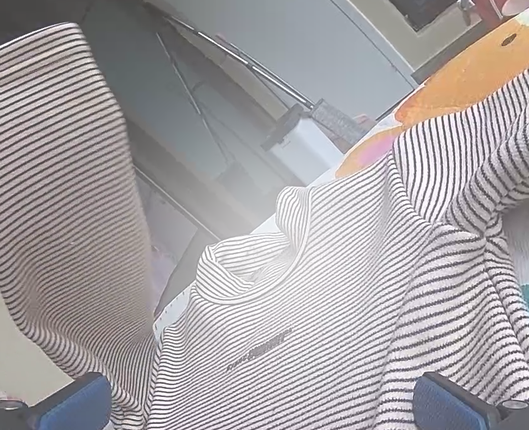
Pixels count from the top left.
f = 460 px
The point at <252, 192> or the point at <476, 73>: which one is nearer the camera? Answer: the point at <476, 73>
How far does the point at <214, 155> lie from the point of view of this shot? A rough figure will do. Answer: approx. 8 ft
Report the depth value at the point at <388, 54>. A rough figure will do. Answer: approx. 7 ft
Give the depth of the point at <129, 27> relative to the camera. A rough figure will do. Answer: approx. 7 ft
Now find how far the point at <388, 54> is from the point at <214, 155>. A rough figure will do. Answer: approx. 3 ft
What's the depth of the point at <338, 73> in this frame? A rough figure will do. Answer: approx. 7 ft
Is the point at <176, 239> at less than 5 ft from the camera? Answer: no
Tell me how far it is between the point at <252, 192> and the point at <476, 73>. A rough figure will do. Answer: approx. 6 ft
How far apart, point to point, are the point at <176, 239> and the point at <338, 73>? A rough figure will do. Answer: approx. 4 ft
